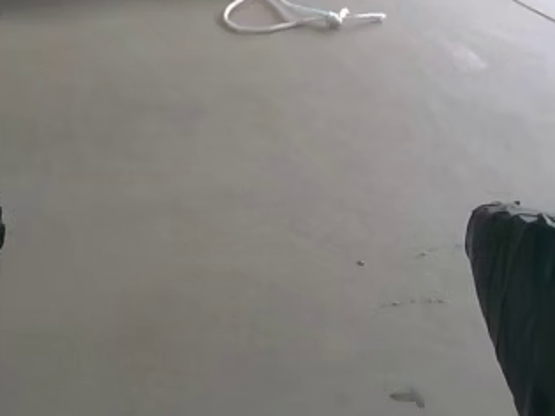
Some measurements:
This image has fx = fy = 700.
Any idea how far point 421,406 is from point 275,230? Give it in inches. About 3in
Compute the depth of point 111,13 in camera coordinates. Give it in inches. About 16in
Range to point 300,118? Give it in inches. About 12in
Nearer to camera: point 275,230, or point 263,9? Point 275,230
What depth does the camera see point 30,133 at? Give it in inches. About 11in
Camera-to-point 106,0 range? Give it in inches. About 16in
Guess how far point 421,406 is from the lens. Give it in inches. About 7in
